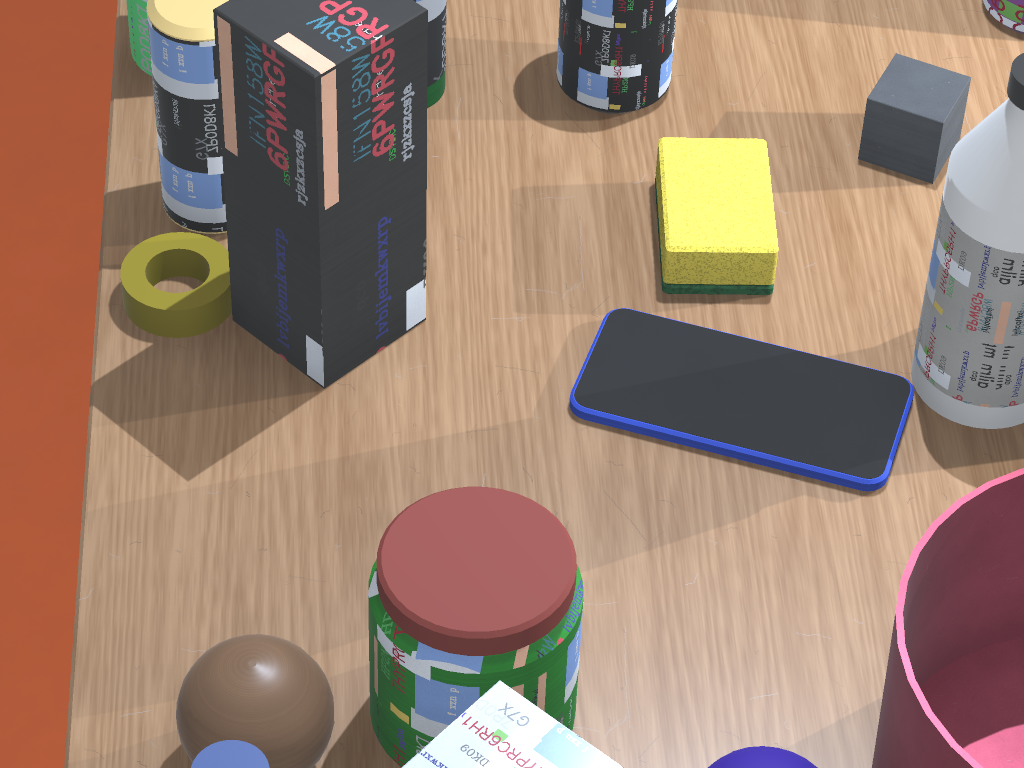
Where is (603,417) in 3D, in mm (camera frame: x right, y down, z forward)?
(44, 16, 1348)

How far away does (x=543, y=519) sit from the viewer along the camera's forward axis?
1168 millimetres

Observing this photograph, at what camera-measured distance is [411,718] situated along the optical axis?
1170 millimetres

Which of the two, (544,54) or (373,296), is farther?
(544,54)

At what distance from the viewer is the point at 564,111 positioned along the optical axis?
151.6 centimetres

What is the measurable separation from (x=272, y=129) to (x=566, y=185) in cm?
24.4

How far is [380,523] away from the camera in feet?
4.282

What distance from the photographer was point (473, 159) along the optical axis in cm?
148.6

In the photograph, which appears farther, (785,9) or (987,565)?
(785,9)

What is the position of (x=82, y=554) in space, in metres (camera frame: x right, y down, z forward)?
(-0.197, 0.078, 1.287)

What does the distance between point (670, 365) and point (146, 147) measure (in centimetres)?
31.7

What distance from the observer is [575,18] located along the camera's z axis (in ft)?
4.839

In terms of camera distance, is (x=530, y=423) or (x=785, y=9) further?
(x=785, y=9)

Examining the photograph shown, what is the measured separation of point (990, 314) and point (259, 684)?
0.392 meters

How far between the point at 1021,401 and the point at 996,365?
3.1 cm

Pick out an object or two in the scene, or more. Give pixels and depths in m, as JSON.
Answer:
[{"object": "sponge", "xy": [715, 216], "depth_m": 1.412}, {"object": "phone", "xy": [743, 399], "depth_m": 1.356}]

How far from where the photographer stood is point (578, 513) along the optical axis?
131.3cm

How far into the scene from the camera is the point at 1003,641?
126.0 centimetres
